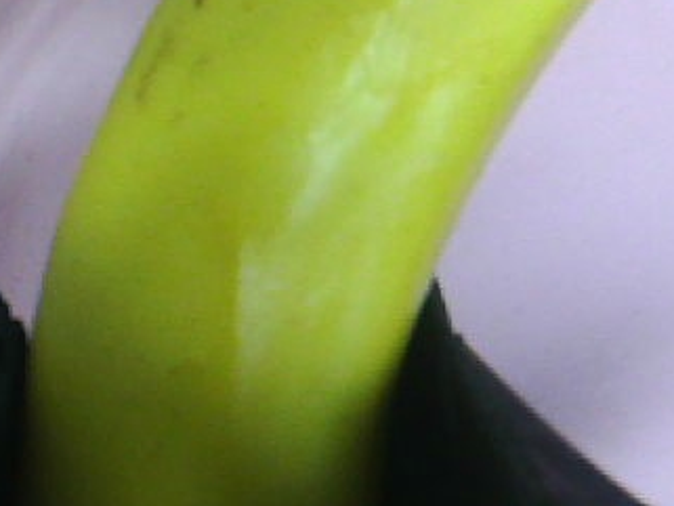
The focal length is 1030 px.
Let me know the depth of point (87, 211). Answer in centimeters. Roughly 10.0 cm from the viewpoint.
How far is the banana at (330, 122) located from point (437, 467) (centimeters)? That's roughly 3.6 cm.
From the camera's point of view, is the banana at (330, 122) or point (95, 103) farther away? It's point (95, 103).
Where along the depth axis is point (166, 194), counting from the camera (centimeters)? The depth is 9.5 cm.
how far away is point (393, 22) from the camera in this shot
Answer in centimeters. It's about 9.4 cm away.
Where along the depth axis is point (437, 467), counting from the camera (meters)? That's 0.104 m.
